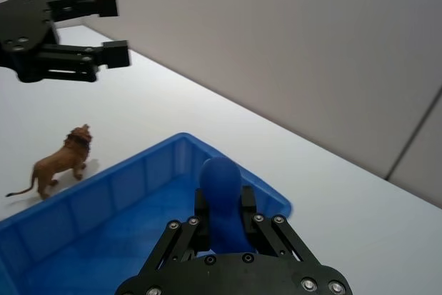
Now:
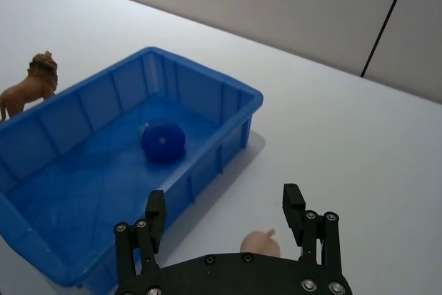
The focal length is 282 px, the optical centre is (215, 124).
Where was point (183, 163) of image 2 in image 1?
hidden
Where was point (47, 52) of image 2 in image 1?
[85, 125]
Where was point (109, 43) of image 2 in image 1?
[141, 110]
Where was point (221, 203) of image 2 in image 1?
out of view
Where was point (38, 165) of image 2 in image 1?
[56, 246]
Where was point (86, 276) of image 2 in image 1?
out of view
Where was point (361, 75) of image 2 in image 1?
[386, 178]
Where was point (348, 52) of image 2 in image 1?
[374, 154]
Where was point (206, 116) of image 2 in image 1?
hidden
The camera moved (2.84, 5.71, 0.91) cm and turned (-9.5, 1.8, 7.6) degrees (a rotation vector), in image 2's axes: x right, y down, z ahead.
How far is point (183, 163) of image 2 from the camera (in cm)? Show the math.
Same point in image 1: hidden, so can't triangulate
Depth ≈ 23.4 cm
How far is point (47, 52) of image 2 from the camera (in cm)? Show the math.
Same point in image 1: (85, 125)
Lens distortion: small
Corrected for the turn = (85, 125) rotated by (9.5, -1.8, -7.6) degrees = (71, 96)
Disparity in y = 96 − 52 = 44 px
Pixels from centre = 96 − 124 = -28 px
Depth = (focal length × move down − pixels from centre × move ahead) ÷ disparity = (282 × 5.71 − (-28) × 0.91) ÷ 44 = (1610.22 − (-25.48)) ÷ 44 = 1635.7 ÷ 44 = 37.2 cm
